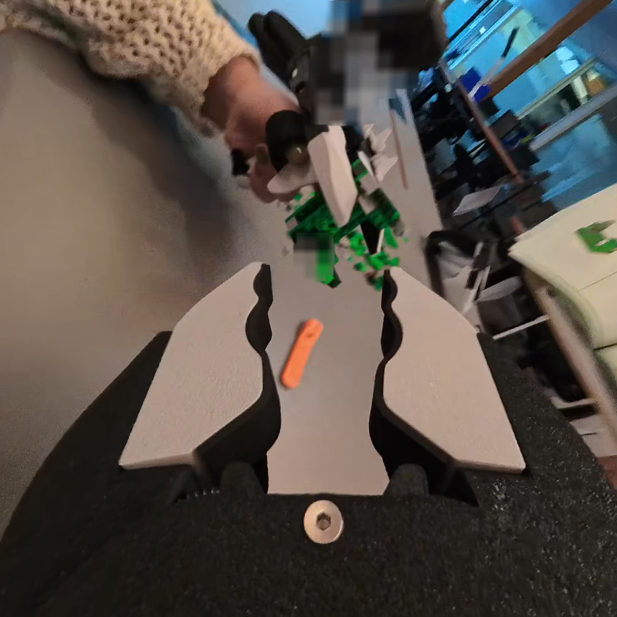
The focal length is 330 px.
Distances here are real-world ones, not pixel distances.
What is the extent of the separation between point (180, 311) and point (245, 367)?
18.1 cm

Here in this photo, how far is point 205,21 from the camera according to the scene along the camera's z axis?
0.27 meters

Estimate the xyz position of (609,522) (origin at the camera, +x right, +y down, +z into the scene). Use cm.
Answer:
(4.9, 3.4, 5.2)

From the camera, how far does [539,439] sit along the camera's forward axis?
64 mm

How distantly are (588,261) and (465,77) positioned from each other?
4.19m

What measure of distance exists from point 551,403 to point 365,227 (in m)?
0.17

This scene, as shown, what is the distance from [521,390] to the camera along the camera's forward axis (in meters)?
0.07

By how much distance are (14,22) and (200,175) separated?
6.43 inches

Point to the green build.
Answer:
(316, 223)

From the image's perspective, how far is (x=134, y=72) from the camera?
0.28 metres

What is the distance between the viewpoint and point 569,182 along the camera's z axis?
14.284 feet

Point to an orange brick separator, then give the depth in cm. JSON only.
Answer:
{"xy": [302, 352], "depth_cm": 29.9}

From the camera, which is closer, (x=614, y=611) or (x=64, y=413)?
(x=614, y=611)

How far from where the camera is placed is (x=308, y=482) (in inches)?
10.07

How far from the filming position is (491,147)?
9.527ft

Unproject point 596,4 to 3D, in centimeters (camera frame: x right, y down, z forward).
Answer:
(333.2, -351.4, 346.6)

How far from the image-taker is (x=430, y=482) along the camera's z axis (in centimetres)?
6.6

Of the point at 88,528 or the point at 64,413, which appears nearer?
the point at 88,528

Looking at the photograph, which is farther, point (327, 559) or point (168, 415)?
point (168, 415)
